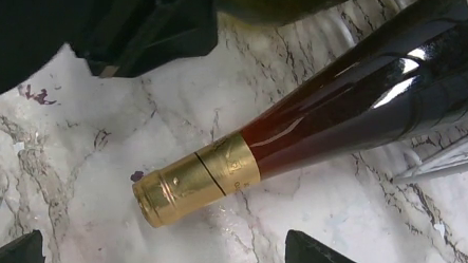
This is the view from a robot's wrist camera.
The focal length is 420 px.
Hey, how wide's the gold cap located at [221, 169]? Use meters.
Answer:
Close to 0.027 meters.
